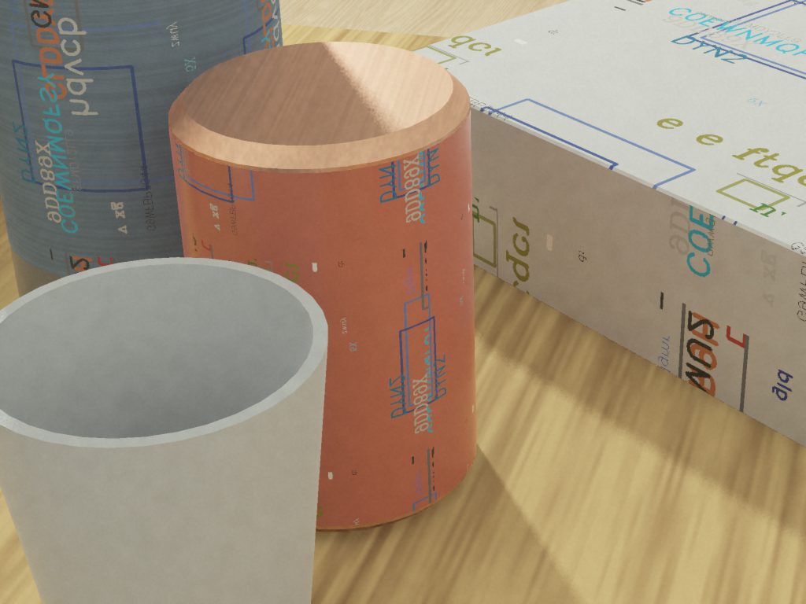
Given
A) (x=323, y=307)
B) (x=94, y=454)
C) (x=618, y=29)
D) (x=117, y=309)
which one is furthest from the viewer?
(x=618, y=29)

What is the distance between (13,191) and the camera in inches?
18.02

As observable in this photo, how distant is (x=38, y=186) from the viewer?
1.470ft

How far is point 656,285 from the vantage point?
18.44 inches

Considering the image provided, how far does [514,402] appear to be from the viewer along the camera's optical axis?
1.533ft

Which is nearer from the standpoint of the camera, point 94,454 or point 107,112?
point 94,454

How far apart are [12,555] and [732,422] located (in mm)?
201

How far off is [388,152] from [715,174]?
13.3 cm

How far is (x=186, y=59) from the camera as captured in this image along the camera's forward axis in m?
0.43

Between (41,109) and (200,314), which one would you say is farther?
(41,109)

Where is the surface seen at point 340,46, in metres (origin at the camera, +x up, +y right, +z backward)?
(0.066, -0.016, -0.416)

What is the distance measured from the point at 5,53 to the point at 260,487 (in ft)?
0.58

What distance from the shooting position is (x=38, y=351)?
34.4cm

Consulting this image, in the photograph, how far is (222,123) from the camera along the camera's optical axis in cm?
37.5

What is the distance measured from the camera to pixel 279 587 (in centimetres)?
33.0

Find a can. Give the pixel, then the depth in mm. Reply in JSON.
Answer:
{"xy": [359, 236], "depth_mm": 371}

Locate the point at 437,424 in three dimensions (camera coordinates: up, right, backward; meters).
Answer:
(-0.031, 0.009, -0.409)

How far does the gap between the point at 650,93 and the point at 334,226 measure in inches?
7.07
